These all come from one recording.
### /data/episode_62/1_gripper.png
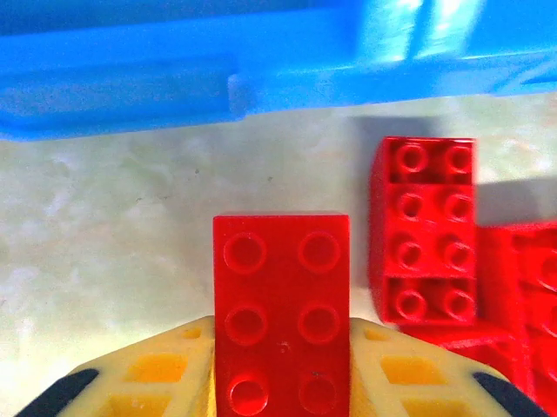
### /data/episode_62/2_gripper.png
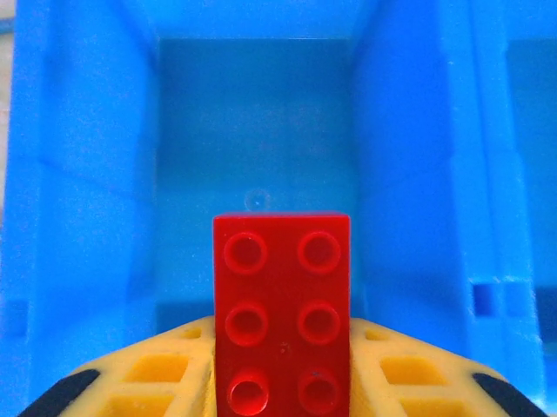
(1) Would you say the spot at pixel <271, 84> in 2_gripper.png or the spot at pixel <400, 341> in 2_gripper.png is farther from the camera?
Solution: the spot at pixel <271, 84> in 2_gripper.png
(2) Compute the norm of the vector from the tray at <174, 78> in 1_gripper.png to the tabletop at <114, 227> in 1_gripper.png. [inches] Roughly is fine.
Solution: roughly 3 inches
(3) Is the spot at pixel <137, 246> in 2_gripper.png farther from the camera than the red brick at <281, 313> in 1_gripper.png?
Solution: yes
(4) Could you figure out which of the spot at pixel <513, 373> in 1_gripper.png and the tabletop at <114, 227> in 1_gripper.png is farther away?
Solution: the tabletop at <114, 227> in 1_gripper.png
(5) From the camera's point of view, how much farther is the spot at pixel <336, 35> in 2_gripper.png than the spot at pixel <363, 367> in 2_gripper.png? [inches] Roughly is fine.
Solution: roughly 6 inches
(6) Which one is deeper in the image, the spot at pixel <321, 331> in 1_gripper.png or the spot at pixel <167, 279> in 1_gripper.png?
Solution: the spot at pixel <167, 279> in 1_gripper.png
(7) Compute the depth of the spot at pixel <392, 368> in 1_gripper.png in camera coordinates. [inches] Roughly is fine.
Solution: roughly 3 inches
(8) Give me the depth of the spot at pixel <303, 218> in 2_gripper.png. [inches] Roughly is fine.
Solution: roughly 3 inches
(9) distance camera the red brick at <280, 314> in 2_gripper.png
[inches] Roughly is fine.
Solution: roughly 3 inches
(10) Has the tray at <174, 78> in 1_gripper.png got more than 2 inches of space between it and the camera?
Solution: yes
